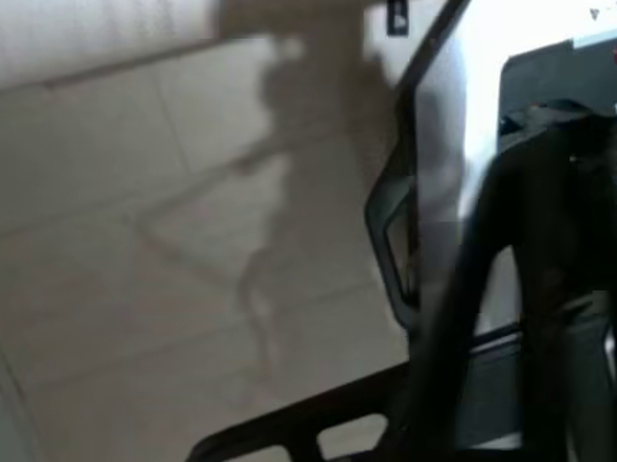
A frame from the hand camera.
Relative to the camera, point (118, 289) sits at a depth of 125cm.
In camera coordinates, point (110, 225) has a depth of 122cm.
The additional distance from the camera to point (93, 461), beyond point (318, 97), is 20cm.
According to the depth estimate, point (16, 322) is 127cm from the camera.
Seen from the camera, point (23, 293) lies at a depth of 125cm.
